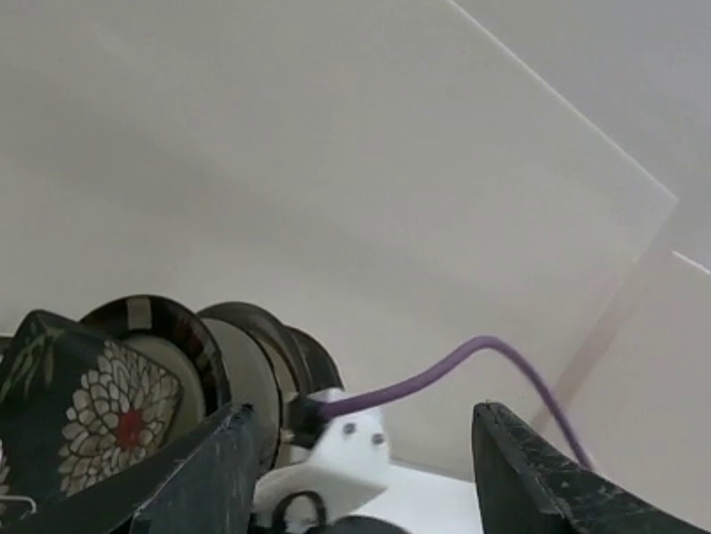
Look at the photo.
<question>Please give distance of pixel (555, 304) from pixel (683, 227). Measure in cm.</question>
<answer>25.7 centimeters</answer>
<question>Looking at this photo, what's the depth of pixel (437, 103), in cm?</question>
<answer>82.2 centimeters</answer>
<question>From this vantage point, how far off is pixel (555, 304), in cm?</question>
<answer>104.3 centimeters</answer>
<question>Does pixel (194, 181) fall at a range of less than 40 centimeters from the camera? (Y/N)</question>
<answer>N</answer>
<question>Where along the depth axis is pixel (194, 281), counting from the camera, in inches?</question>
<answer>31.6 inches</answer>
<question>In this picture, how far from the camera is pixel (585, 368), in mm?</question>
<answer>1114 millimeters</answer>
